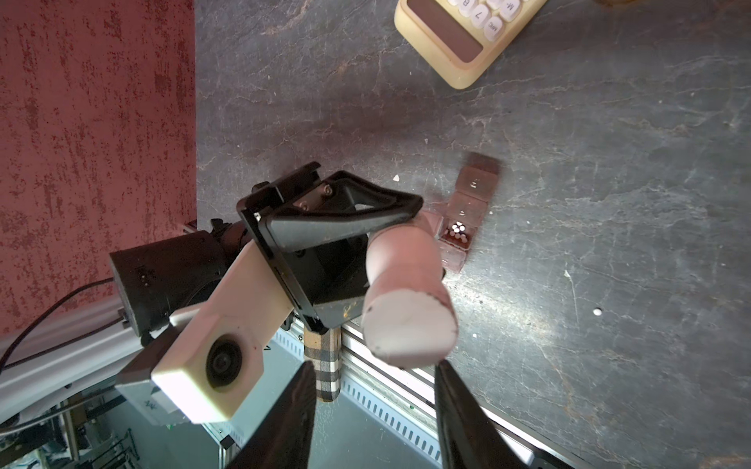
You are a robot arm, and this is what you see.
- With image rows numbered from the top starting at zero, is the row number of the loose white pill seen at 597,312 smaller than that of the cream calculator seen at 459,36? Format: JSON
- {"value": "no"}
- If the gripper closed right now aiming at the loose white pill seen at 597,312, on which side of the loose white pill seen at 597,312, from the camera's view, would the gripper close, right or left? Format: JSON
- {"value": "left"}
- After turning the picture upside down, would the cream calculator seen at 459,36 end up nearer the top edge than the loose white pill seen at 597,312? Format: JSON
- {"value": "no"}
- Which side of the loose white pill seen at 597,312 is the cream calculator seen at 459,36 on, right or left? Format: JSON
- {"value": "left"}
